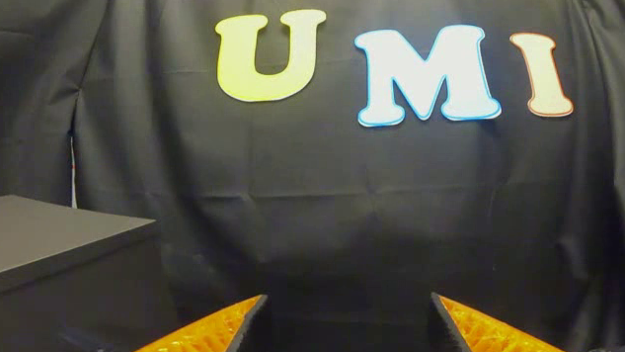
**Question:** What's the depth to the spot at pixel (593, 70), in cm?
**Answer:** 67

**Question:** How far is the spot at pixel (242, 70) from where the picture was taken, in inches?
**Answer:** 33

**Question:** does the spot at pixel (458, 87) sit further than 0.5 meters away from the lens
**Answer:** Yep.

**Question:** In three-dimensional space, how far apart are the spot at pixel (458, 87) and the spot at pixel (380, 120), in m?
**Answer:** 0.22

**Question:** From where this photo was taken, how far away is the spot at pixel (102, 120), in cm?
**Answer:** 83

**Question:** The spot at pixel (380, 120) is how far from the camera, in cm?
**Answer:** 76

